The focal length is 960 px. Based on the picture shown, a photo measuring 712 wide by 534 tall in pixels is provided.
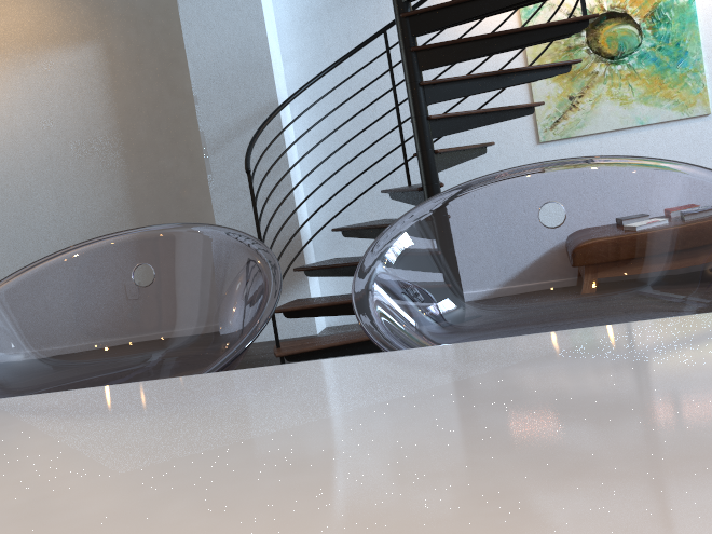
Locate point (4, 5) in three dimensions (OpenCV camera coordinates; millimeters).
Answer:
(-2679, -1993, 7128)

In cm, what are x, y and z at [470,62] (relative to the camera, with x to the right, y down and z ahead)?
(78, -140, 657)

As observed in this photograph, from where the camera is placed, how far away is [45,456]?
76cm

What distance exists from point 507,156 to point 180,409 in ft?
19.5

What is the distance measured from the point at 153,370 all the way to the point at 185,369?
63 millimetres

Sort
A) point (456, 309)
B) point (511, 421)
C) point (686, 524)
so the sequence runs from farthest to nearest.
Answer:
point (456, 309) → point (511, 421) → point (686, 524)

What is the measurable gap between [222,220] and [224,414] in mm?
5980

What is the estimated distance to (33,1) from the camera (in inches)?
279

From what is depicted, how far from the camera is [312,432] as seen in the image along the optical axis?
71 centimetres

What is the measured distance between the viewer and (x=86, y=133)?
23.4ft

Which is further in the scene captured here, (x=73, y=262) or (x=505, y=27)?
(x=505, y=27)

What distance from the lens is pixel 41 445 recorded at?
802 millimetres

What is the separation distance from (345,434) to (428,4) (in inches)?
245

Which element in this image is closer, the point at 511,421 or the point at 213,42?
the point at 511,421

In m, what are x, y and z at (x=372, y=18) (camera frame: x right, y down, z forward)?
(0.12, -1.73, 6.65)

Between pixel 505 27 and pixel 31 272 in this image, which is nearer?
pixel 31 272

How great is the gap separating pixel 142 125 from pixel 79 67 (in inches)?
26.4

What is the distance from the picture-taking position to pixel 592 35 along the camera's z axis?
640 centimetres

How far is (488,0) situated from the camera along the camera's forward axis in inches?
194

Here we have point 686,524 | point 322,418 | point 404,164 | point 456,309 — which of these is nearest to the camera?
point 686,524

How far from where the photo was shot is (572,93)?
21.2 feet

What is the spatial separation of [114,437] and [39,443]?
0.07m

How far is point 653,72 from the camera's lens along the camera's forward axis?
6360 mm
